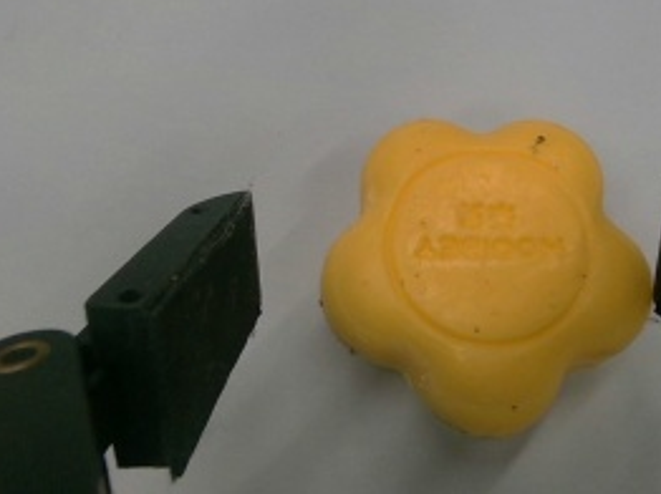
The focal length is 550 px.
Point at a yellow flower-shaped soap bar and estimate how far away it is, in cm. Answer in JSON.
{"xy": [488, 275], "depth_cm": 10.0}
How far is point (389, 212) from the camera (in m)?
0.105
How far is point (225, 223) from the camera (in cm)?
8.6
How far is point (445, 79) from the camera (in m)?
0.157
